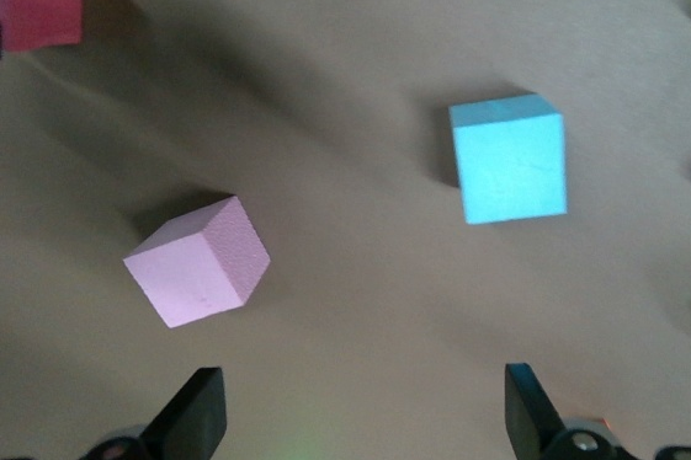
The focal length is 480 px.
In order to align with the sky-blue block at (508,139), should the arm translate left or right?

right

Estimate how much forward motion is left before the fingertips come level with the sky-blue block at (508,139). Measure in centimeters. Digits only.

11.0

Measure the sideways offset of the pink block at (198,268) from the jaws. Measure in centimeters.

left 11.6

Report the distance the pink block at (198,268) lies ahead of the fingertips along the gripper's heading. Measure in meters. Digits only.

0.144

